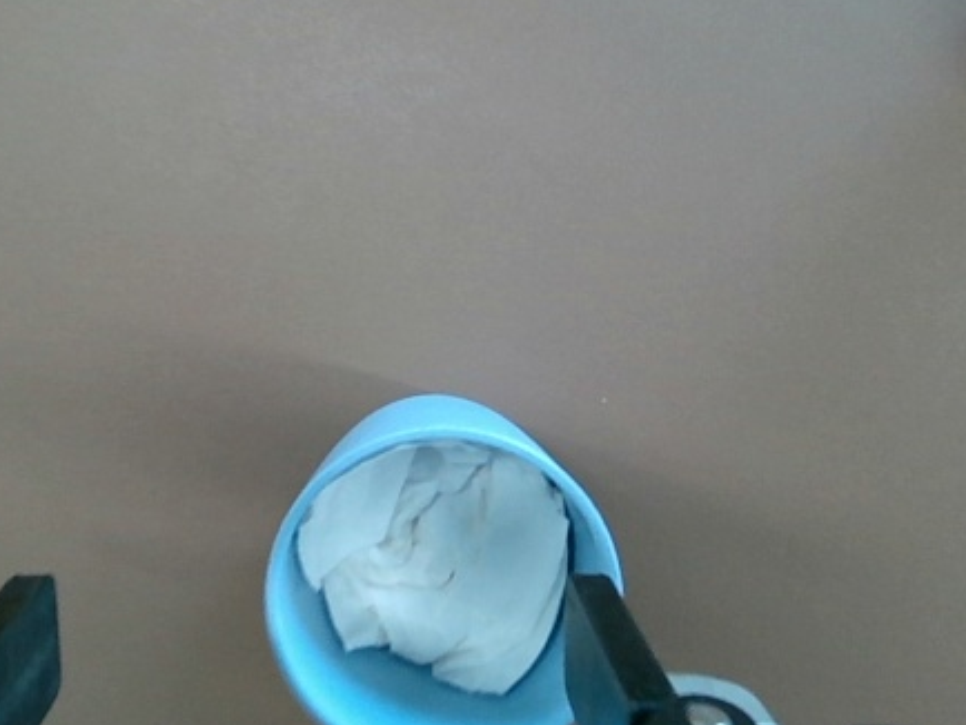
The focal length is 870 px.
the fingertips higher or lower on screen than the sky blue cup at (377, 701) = Higher.
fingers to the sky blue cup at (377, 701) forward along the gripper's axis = 4 cm.
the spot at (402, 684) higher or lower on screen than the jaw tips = Lower.
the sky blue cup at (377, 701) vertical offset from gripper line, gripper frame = 5 cm down.
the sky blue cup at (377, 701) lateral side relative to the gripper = Right.
